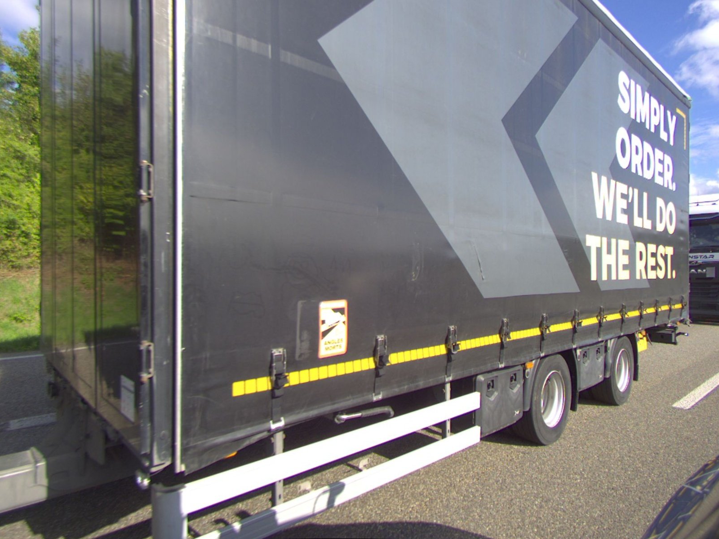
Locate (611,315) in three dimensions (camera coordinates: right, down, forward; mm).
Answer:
(2582, 451, 4722)

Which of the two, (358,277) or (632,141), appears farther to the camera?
(632,141)

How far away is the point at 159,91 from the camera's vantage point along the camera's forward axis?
156cm

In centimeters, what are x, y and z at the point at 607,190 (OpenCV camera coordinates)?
(241, -74, 446)

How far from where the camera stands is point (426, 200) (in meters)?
2.54

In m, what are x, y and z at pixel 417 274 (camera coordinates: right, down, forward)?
(0.32, 0.03, 2.47)

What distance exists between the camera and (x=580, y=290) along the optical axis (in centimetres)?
396

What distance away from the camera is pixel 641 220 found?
517 cm

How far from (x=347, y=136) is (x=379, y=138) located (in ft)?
0.85

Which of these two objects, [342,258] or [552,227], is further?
[552,227]

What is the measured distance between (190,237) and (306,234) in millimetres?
446

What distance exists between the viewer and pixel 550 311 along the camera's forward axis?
3586 millimetres

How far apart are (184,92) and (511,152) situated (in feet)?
7.52

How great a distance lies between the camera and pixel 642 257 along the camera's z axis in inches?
209

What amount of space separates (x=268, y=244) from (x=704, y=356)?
910 cm

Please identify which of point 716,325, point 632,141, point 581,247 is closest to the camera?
point 581,247

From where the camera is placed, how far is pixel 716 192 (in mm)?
15035

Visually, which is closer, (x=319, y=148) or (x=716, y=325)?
(x=319, y=148)

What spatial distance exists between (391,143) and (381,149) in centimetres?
6

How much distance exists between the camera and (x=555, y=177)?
365 centimetres

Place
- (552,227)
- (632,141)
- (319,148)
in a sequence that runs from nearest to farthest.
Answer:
1. (319,148)
2. (552,227)
3. (632,141)

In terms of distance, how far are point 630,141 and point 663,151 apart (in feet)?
3.69

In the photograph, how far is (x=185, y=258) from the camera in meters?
1.56
